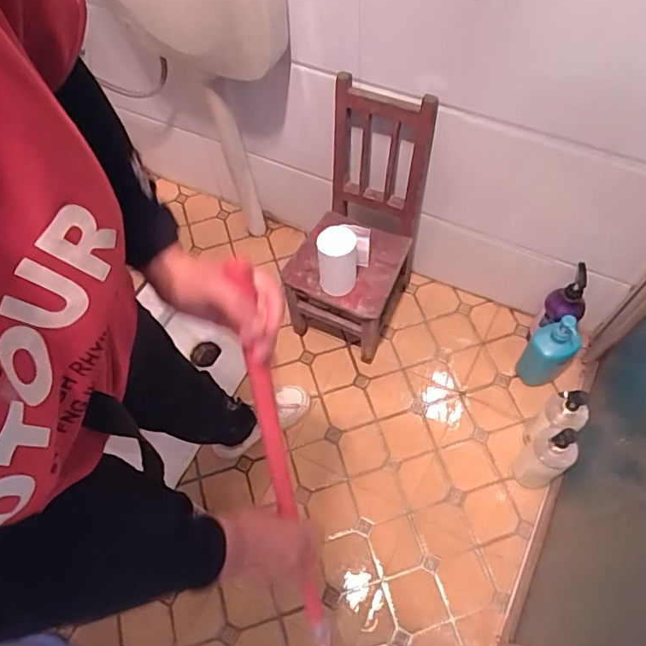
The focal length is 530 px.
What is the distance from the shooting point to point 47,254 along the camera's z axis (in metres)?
0.283

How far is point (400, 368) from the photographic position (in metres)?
1.346

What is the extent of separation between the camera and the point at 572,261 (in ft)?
3.791

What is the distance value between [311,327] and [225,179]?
1.685 ft

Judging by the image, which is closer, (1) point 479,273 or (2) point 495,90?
(2) point 495,90

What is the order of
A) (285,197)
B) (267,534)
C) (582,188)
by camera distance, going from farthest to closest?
(285,197) → (582,188) → (267,534)

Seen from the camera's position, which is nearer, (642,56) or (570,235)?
(642,56)

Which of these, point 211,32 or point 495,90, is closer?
point 211,32

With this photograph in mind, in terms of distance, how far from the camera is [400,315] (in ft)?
4.580

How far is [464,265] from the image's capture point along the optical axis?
1337 mm

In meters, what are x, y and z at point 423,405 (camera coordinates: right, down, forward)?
(0.246, 0.202, 1.299)

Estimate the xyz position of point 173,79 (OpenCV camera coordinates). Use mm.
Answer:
(-363, -591, 1292)

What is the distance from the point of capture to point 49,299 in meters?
0.297

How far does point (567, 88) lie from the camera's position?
99.7 cm

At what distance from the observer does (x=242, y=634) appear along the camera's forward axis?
1.065 m

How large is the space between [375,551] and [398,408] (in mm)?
331

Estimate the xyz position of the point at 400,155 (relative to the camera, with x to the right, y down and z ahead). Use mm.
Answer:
(162, -351, 1113)

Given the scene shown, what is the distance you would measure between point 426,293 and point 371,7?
0.704 meters

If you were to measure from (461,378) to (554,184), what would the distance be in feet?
1.719

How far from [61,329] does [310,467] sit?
964mm

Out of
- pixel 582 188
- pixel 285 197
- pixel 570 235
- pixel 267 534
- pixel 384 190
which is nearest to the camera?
pixel 267 534

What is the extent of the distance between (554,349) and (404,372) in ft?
1.175

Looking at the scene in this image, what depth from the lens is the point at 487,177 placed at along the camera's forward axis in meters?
1.068
